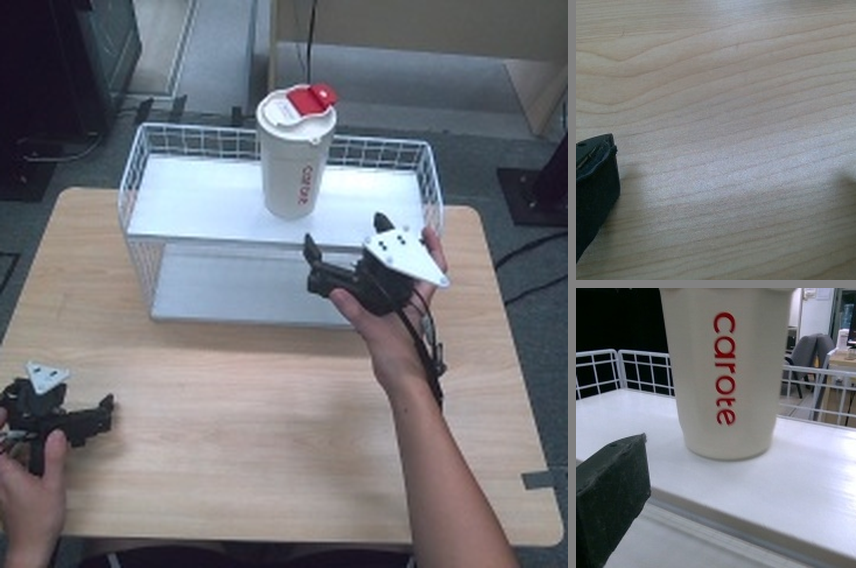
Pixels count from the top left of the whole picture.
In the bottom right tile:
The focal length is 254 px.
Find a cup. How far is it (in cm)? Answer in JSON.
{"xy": [725, 370], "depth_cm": 14.8}
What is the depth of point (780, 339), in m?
0.15
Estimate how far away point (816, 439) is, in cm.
21.5
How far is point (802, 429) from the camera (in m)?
0.23
